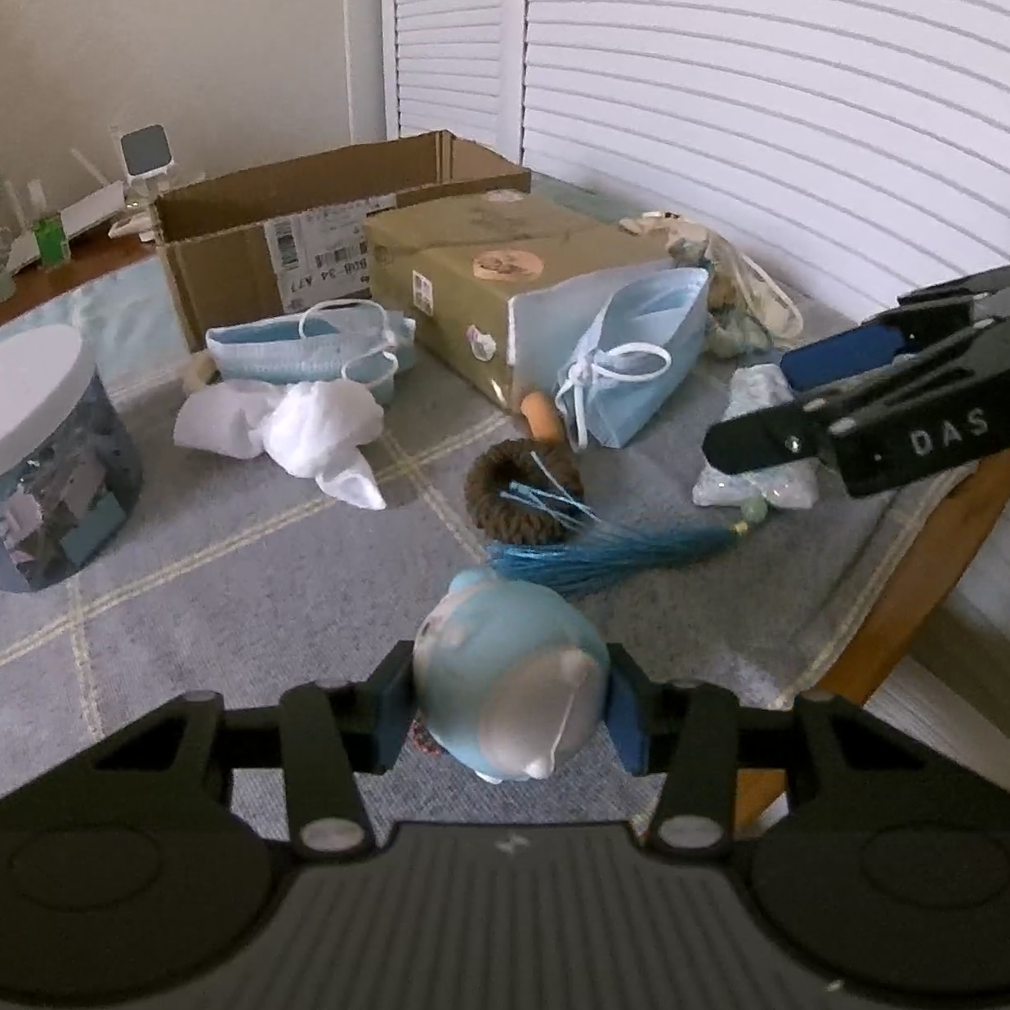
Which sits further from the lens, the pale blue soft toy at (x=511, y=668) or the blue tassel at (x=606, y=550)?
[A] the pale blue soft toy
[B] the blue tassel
B

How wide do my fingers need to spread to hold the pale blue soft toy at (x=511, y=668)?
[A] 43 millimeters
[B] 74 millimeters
A

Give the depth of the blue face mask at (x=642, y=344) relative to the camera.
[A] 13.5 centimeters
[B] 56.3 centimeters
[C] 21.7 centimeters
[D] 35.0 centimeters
C

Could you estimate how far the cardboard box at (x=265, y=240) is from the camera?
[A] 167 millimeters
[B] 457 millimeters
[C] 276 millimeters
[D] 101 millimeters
C

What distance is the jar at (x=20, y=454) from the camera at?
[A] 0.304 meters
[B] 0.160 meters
B

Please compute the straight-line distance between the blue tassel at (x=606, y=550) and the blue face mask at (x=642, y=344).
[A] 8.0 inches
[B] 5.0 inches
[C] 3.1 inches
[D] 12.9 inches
C

